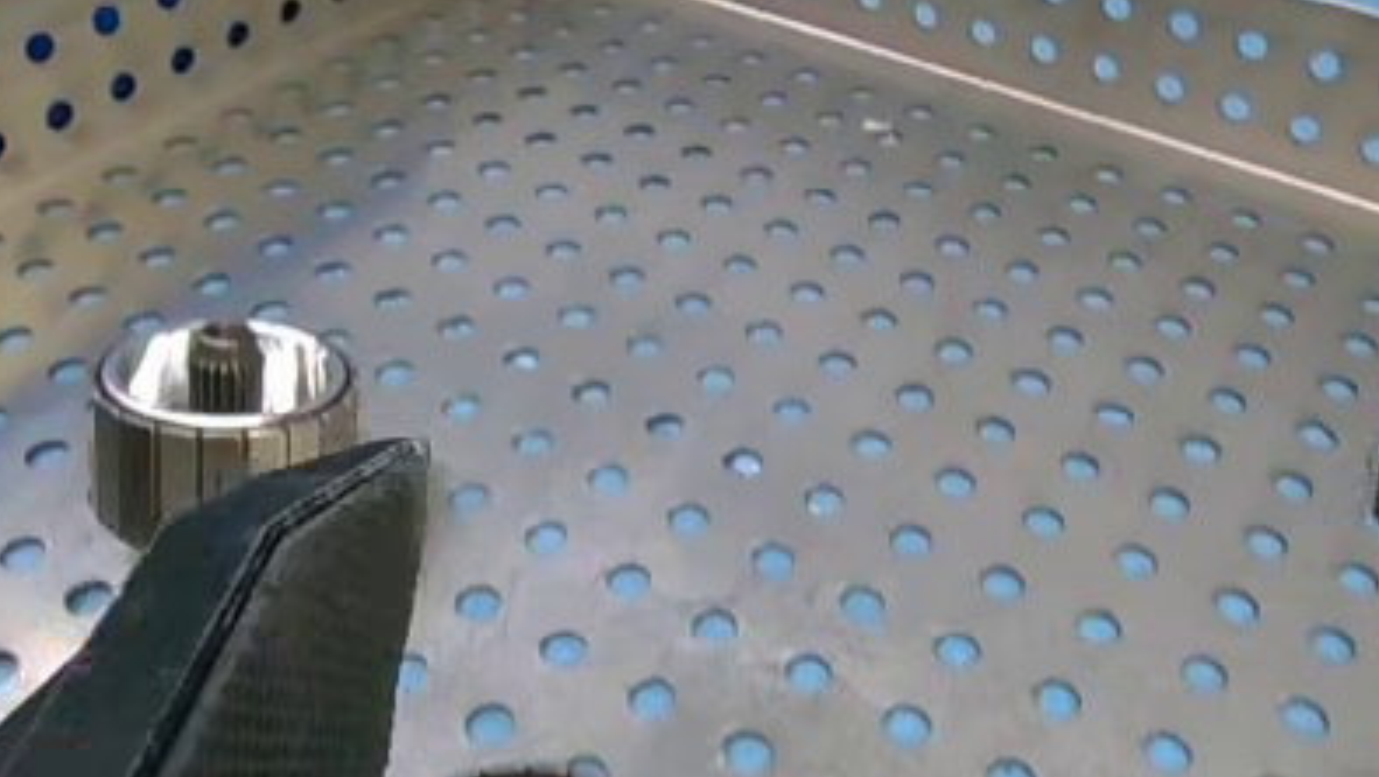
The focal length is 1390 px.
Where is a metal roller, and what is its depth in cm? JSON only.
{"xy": [208, 407], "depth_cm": 17.6}
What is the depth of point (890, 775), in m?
0.18
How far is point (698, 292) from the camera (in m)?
0.25
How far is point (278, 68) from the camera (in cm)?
30.5
